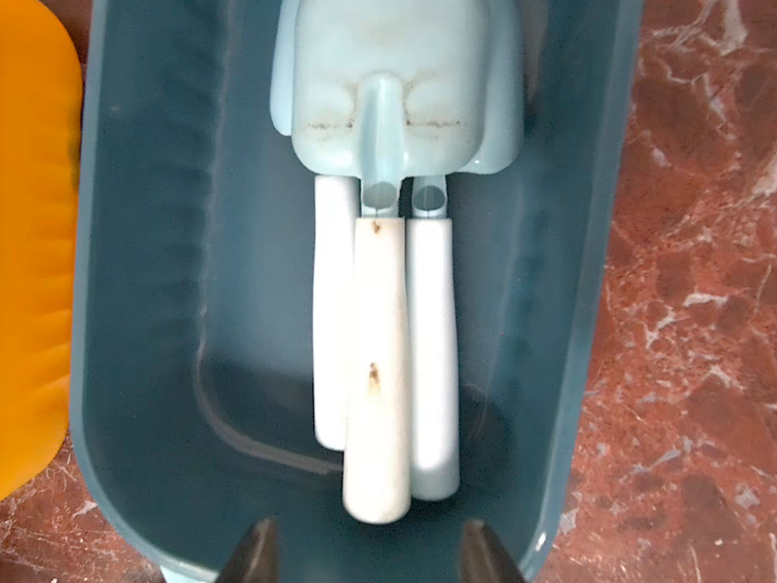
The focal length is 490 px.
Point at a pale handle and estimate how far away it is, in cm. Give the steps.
Position in the image: (379, 409)
Edge pixels: (376, 218), (376, 523)
Size in the image = 523 − 218 = 305 px
True size ≈ 10.2 cm
Depth = focal length × true size ÷ size in the image = 490 × 10.2 ÷ 305 = 16.4 cm
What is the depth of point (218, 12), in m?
0.21
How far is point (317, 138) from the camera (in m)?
0.18
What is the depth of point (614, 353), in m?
0.20
